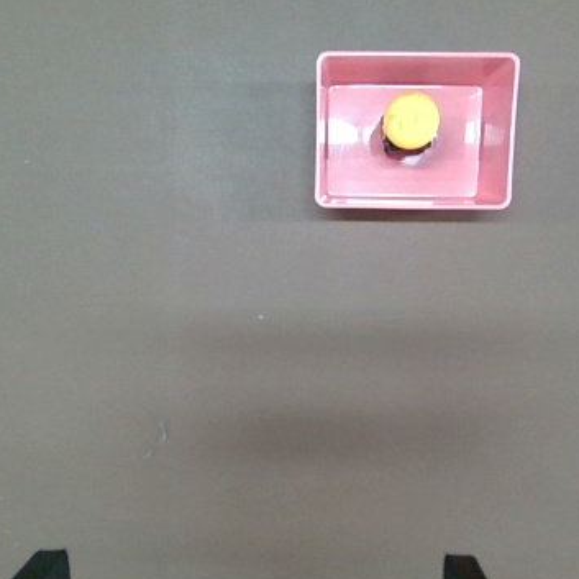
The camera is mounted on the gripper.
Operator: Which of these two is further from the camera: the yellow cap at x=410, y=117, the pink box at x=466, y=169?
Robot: The pink box.
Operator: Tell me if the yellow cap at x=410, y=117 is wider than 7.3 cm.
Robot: No.
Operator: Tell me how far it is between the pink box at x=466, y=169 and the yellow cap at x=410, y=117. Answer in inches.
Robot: Around 4.3 in.
